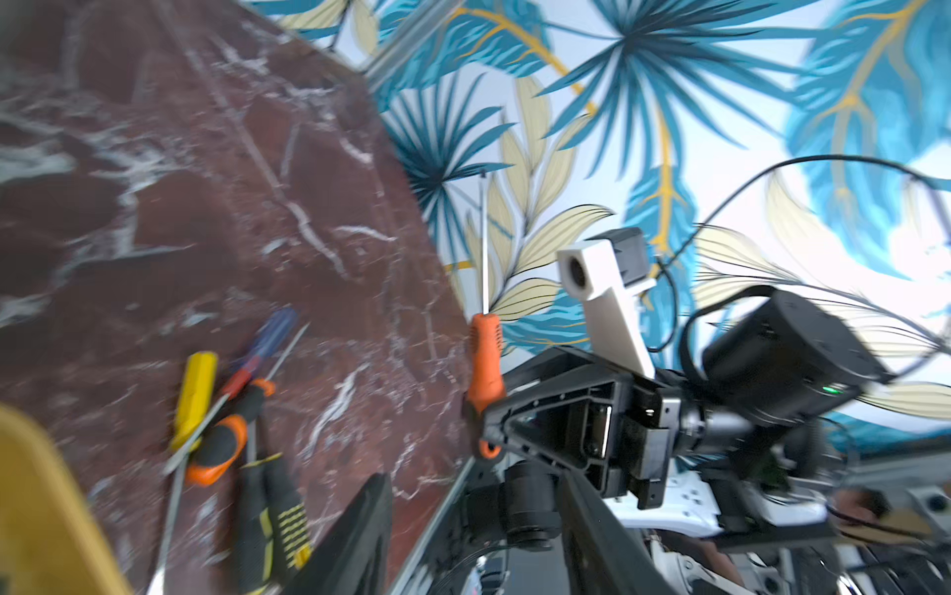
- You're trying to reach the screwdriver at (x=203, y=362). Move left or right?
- left
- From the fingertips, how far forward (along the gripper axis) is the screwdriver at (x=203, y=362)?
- about 15.3 centimeters
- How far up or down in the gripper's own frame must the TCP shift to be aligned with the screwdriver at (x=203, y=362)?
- 7.7 centimeters down
